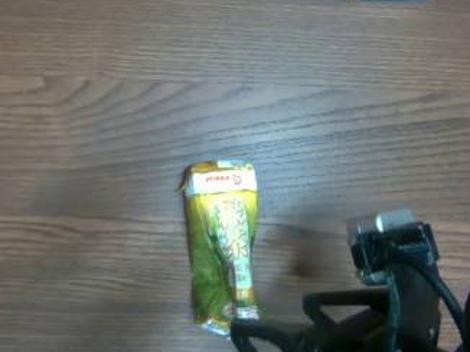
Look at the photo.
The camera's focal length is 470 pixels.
1. In this image, how far are the gripper's fingertips from the green packet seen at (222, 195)?
About 10.8 inches
